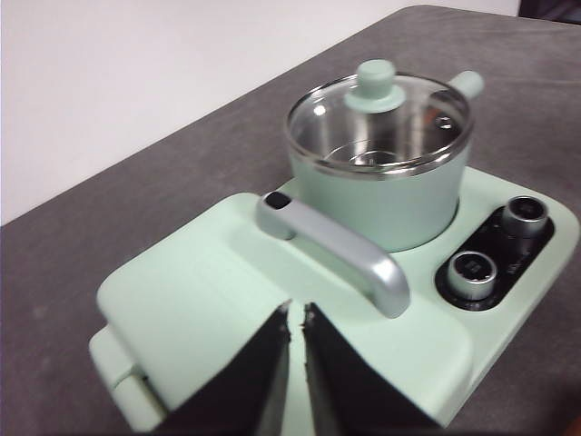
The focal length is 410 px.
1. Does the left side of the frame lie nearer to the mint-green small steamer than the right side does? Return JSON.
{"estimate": "no"}
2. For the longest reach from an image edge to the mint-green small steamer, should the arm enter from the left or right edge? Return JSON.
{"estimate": "left"}
